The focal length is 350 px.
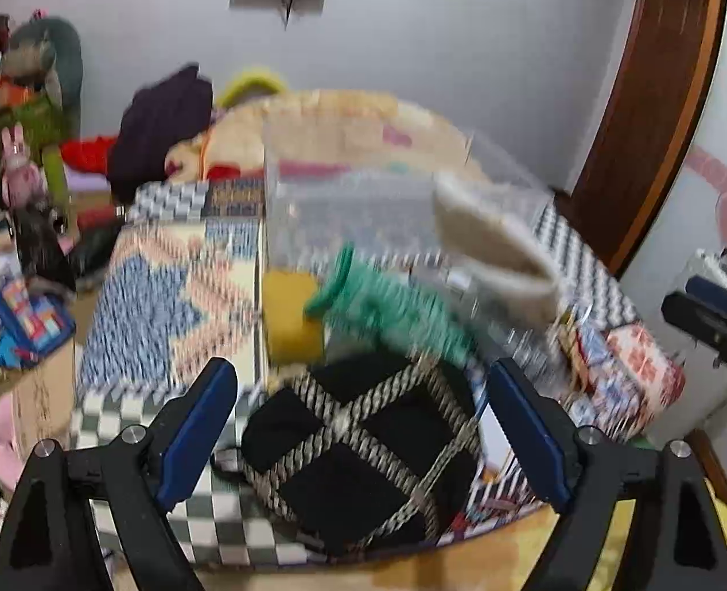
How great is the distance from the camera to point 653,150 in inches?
55.00

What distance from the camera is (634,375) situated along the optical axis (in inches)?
9.74

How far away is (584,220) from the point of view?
81.60 inches

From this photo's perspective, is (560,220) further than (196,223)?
Yes

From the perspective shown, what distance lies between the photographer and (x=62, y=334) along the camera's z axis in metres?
0.439

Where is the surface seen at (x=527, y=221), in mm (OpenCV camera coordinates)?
(157, -68, 306)

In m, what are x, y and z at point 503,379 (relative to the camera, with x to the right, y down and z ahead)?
(0.042, 0.026, 0.099)

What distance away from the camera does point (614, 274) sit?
127.8cm

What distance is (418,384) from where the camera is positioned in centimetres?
16.0

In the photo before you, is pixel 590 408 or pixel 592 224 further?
pixel 592 224

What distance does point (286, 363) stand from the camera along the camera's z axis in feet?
0.663

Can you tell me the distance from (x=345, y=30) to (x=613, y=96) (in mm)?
1775

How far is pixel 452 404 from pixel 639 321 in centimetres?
29.5

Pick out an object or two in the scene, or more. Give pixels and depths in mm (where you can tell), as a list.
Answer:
- dark garment (161,126): 684 mm
- yellow sponge-like block (290,316): 196 mm
- clear plastic box (362,207)
- white pouch (500,252): 205 mm

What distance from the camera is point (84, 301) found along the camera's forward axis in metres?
0.514

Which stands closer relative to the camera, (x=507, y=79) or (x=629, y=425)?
(x=629, y=425)

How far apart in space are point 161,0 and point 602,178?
8.825 feet

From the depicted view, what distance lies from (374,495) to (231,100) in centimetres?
166.2
